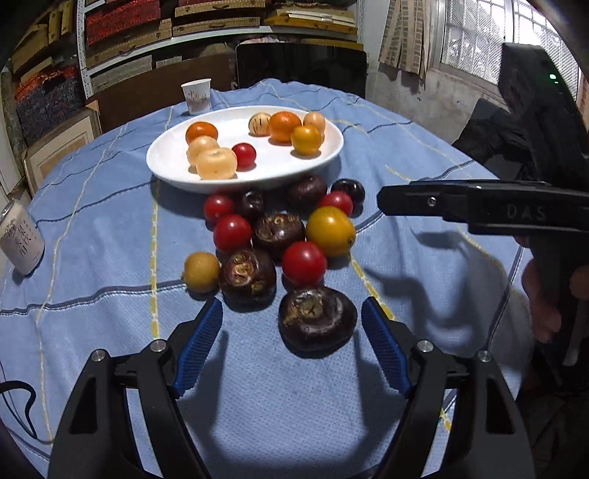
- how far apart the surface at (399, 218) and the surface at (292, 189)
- About 10.6 cm
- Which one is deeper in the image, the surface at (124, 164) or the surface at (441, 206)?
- The surface at (124, 164)
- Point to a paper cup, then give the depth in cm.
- (196, 96), 40.5 cm
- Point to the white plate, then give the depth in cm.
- (176, 168), 24.5 cm
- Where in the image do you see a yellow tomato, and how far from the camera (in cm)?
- (330, 230), 15.4 cm
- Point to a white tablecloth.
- Not in view
